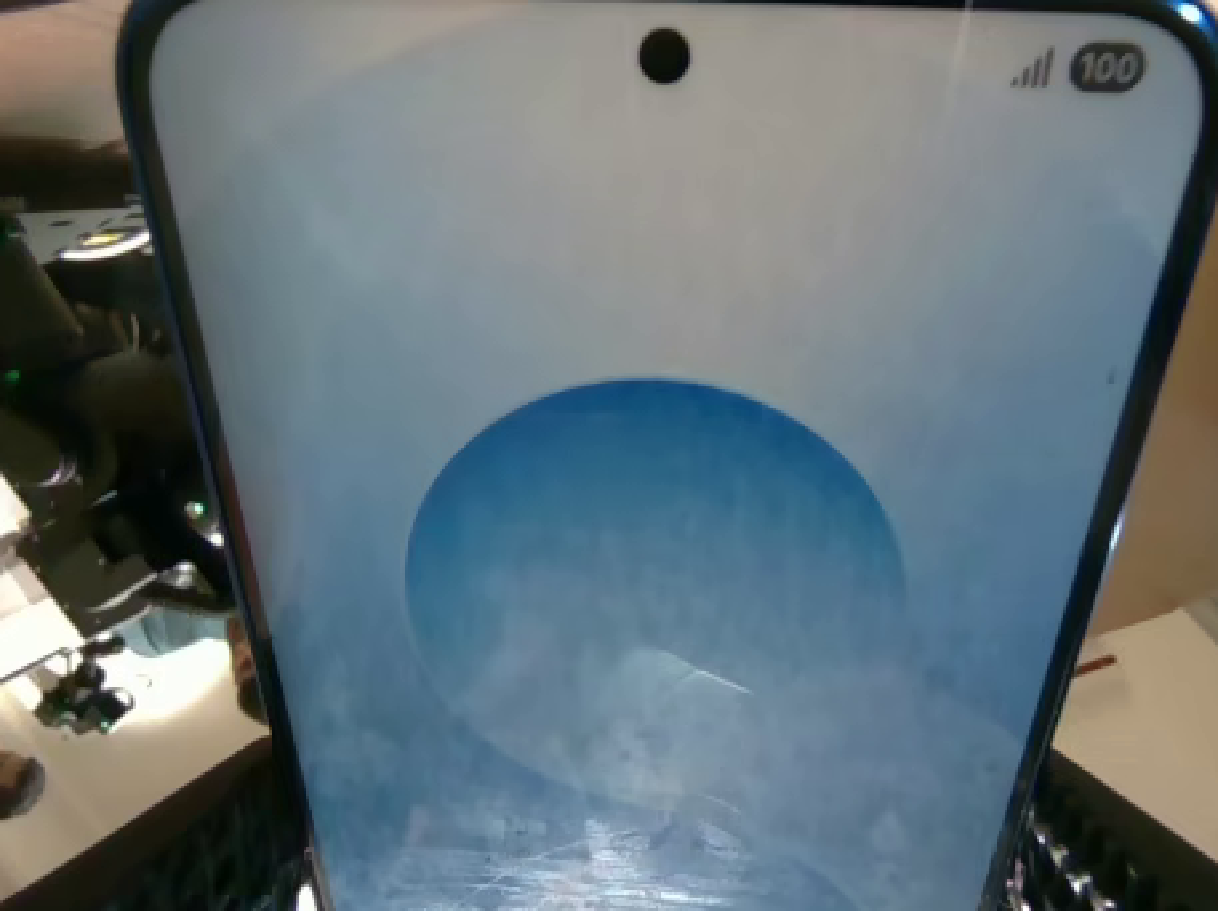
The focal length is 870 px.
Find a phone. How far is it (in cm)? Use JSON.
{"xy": [683, 289], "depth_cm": 6.4}
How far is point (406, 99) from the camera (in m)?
0.06
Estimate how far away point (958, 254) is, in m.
0.06
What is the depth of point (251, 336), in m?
0.07
